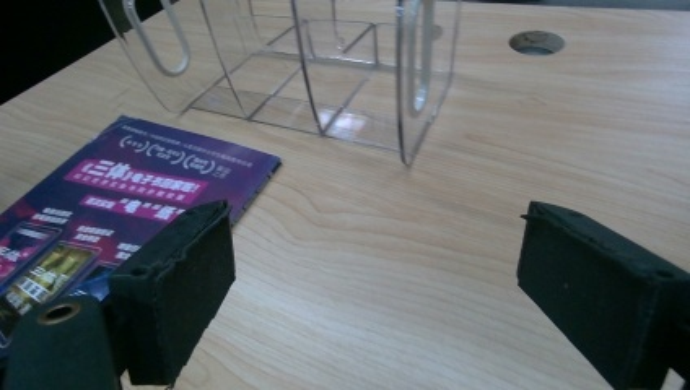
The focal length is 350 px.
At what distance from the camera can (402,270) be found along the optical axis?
0.679 feet

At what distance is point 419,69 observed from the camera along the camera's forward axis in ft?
0.69

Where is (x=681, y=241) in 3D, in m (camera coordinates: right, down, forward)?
(0.186, 0.025, 0.194)

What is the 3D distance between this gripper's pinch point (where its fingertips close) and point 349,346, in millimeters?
100

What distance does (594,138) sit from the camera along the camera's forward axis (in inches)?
9.91

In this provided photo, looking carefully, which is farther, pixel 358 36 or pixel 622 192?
pixel 358 36

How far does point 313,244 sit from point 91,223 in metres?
0.17

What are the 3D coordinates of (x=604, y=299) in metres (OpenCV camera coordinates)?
(0.052, 0.021, 0.069)

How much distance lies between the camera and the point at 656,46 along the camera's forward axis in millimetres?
314

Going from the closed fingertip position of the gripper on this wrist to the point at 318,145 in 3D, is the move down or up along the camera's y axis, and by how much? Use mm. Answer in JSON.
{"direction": "up", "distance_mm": 50}

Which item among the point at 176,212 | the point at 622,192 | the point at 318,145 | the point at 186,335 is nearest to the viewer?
the point at 186,335

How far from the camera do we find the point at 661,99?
0.27 meters

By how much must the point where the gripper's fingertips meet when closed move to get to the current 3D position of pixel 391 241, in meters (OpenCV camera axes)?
(0.021, 0.020, 0.109)

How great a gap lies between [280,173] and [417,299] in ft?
0.47

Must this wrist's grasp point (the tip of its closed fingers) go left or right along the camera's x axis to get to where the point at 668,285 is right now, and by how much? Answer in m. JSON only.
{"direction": "right", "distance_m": 0.046}

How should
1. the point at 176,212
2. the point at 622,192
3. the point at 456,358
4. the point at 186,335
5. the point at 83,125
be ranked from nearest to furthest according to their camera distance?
the point at 186,335 → the point at 456,358 → the point at 622,192 → the point at 176,212 → the point at 83,125

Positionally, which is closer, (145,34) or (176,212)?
(176,212)

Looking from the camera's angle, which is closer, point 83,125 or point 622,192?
point 622,192

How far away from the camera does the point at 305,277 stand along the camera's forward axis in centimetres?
21.3

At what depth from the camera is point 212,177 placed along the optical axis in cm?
27.2

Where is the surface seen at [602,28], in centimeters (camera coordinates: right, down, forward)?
(25.6, -16.6, 34.6)

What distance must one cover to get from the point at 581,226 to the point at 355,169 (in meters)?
0.19

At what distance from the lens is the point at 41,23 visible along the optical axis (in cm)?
112.7

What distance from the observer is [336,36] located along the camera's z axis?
1.320 ft

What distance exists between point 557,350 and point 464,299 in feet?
0.15

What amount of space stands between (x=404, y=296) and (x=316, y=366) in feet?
0.20

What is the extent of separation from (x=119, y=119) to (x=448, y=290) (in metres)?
0.33
